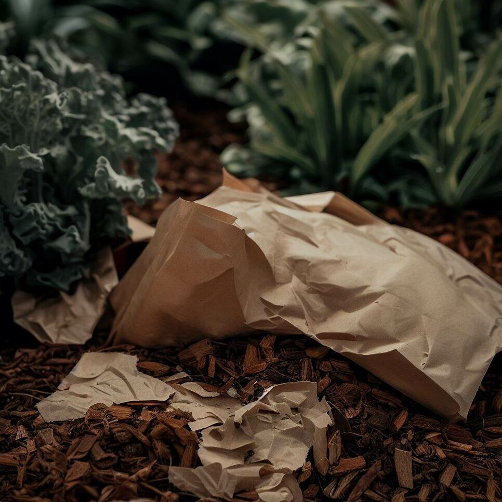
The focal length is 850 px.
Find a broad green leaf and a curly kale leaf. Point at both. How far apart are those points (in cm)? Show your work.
Broad green leaf: pixel (389, 133), depth: about 117.3 cm
Curly kale leaf: pixel (113, 184), depth: about 95.1 cm
Gap across the image: about 35.8 cm
Depth gap = 117.3 - 95.1 = 22.2 cm
Total distance = sqrt(gap across the image^2 + depth gap^2) = sqrt(35.8^2 + 22.2^2) = 42.1 cm
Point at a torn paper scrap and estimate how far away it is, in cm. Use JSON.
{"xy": [127, 388], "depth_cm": 87.9}
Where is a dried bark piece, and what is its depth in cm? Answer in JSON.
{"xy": [320, 451], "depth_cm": 82.7}
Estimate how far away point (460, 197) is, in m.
1.217
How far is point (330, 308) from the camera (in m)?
0.885
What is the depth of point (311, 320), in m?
0.880
